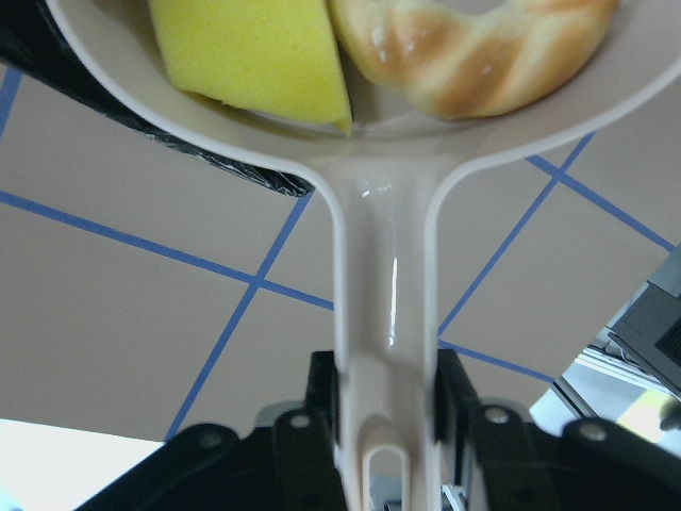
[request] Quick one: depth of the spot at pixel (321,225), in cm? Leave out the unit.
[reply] 48.1
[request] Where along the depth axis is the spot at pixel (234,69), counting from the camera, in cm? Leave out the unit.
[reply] 17.0
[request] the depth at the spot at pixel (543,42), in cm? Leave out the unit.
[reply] 16.7
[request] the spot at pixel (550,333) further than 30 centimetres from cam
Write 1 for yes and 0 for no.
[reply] 1
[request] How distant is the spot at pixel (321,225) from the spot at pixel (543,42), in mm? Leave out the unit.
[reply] 330
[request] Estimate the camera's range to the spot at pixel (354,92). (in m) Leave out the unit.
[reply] 0.191
